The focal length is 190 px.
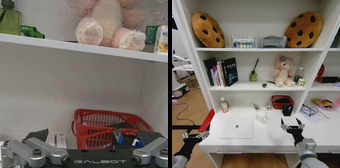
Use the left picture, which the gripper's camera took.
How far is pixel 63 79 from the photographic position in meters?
0.713

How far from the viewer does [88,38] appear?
49.4 centimetres

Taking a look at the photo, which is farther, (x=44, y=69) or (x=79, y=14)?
(x=44, y=69)

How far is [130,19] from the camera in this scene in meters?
0.602

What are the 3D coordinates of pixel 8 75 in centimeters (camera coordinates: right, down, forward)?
(-27.7, -3.2, 69.5)

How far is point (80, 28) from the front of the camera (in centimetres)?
49.9

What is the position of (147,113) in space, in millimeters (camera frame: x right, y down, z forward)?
(225, 104, 672)

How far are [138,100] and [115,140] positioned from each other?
288 mm

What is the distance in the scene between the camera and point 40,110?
0.725 meters

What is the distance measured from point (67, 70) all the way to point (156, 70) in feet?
1.027

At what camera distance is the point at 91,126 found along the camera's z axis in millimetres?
558

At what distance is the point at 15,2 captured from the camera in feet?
2.162

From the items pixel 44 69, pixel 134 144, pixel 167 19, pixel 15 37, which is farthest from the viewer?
pixel 44 69

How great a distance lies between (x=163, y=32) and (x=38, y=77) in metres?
0.442

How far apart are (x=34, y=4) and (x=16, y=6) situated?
0.062m

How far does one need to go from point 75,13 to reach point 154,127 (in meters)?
0.435

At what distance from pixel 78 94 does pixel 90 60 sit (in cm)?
13.5

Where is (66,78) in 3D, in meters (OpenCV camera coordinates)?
(-0.065, -0.022, 0.713)

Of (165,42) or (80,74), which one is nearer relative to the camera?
(165,42)

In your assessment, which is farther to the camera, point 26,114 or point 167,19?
point 26,114

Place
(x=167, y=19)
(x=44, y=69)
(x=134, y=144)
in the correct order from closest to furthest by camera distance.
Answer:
(x=134, y=144) < (x=167, y=19) < (x=44, y=69)

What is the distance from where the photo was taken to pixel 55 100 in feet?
2.372

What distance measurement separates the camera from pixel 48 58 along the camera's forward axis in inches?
27.42
